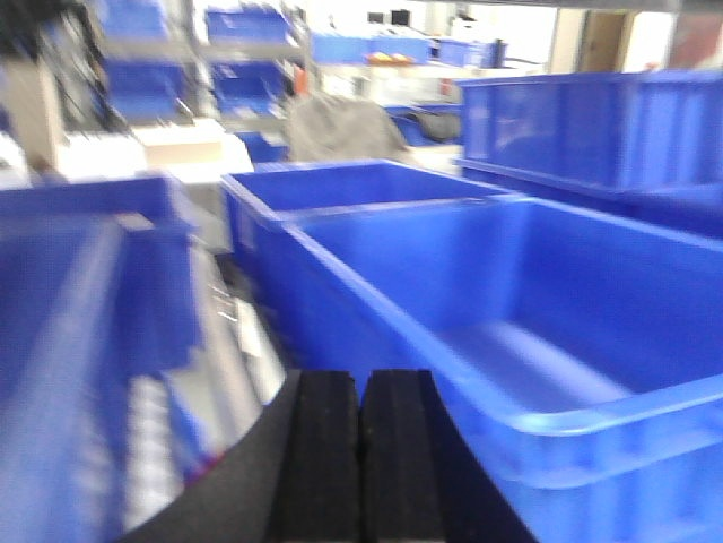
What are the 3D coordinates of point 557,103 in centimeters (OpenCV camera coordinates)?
(32.6, -22.6, 87.6)

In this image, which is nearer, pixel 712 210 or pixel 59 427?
pixel 59 427

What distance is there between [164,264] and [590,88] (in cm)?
63.5

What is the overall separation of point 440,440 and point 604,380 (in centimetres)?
55.0

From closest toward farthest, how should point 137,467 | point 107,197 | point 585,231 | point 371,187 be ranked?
point 137,467, point 585,231, point 107,197, point 371,187

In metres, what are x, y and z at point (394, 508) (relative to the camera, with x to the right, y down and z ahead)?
(0.006, 0.035, 0.075)

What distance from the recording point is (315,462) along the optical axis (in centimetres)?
8.8

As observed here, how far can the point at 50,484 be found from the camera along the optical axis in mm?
220

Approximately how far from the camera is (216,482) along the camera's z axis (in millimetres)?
80

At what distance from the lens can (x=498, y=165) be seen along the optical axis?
1.025 meters

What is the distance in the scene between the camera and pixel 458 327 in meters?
0.703

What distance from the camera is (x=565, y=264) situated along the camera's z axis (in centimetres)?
64.0

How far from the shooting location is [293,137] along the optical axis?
205.9 cm

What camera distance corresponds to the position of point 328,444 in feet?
0.304

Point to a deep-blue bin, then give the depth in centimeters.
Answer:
[541,329], 67.5 centimeters

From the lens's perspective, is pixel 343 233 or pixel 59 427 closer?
pixel 59 427

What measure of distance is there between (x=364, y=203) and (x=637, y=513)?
0.828 m

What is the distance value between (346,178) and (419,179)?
163 mm
